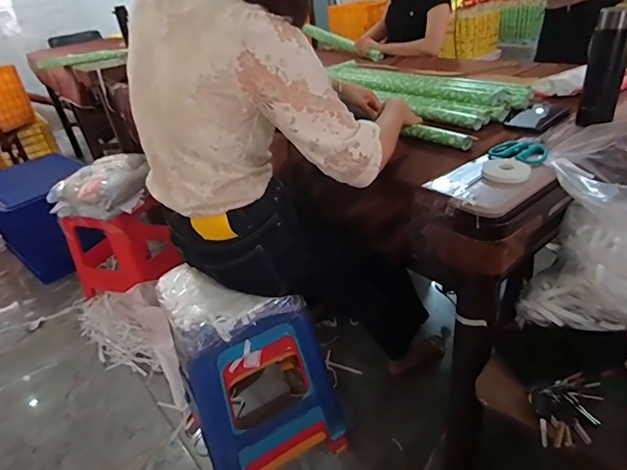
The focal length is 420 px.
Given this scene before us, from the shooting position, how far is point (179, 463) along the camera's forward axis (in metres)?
1.139

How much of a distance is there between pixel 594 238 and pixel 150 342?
4.458 feet

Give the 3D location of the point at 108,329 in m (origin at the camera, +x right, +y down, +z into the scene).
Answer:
(-0.755, 0.350, 1.543)

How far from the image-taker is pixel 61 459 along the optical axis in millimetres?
1184

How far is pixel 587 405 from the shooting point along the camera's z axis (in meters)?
0.605

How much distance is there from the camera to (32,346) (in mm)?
1568

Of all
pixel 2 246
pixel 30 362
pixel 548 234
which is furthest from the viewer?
pixel 2 246

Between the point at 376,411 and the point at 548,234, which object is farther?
the point at 376,411

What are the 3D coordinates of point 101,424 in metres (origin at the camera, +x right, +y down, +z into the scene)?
(-0.644, 0.575, 1.269)

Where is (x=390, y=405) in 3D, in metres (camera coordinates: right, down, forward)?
(0.219, 0.486, 1.195)

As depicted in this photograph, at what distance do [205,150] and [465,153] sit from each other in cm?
47.9

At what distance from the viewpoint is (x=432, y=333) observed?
4.687ft

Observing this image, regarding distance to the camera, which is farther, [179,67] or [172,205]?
[172,205]

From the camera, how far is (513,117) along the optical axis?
3.124 feet

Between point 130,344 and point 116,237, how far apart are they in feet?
1.256

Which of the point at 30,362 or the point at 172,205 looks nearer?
the point at 172,205

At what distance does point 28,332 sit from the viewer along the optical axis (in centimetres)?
161.4

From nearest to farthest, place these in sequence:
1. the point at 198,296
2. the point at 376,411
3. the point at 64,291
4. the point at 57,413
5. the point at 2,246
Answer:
1. the point at 198,296
2. the point at 376,411
3. the point at 57,413
4. the point at 64,291
5. the point at 2,246

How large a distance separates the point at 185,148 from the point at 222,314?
330 millimetres

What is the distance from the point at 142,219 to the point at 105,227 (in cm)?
34.9

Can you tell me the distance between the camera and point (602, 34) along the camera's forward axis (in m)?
0.746

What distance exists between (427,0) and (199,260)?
141.2 cm

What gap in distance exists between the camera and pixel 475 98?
3.088 ft
